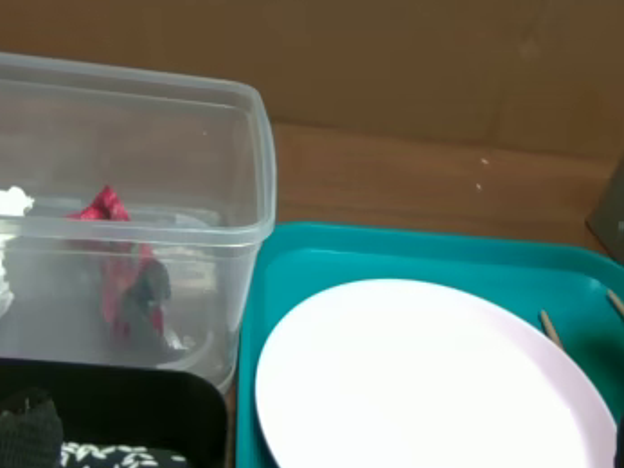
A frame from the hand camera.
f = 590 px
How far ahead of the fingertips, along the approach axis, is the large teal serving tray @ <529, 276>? Around 31.1 cm
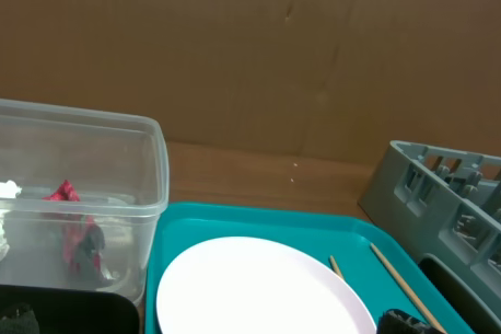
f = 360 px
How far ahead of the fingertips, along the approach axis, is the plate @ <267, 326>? Around 15.0 cm
